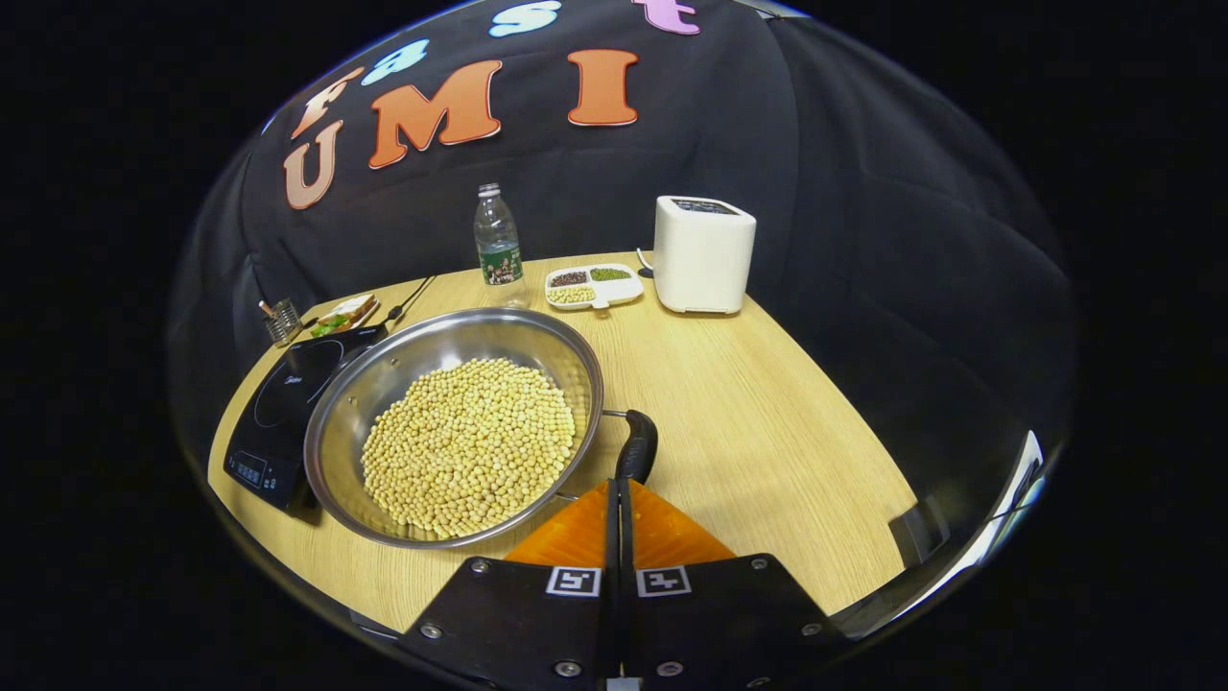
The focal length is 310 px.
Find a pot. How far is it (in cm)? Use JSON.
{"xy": [459, 436], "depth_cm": 23.3}
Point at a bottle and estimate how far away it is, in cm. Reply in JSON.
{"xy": [496, 246], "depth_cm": 36.8}
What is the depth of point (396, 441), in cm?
21.9
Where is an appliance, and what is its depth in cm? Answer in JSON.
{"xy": [702, 254], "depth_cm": 35.6}
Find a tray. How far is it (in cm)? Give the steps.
Pixel: (592, 286)
Endpoints: (544, 291), (640, 283)
Size in the image = sqrt((640 - 544)^2 + (291 - 283)^2) = 96 px
Physical size ≈ 15.2 cm
Depth = focal length * physical size / size in the image = 310 * 15.2 / 96 = 49.1 cm
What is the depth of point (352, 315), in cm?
41.9
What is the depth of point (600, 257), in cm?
64.3
